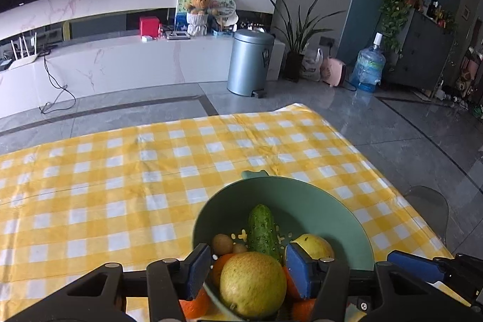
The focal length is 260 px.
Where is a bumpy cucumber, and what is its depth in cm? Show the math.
Position in the image: (262, 232)
Opposite edges: (246, 238), (278, 233)
Size in pixels = sqrt((278 - 246)**2 + (238 - 233)**2) = 32 px
True size ~ 3.9 cm
Distance from the camera = focal length * true size / size in pixels = 260 * 3.9 / 32 = 31.7 cm
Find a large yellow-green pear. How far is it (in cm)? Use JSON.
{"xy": [253, 284], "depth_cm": 20.1}
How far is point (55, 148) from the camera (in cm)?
40.9
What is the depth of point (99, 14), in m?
1.23
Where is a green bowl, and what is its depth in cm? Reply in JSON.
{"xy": [339, 204], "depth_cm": 30.8}
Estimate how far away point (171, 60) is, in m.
1.45
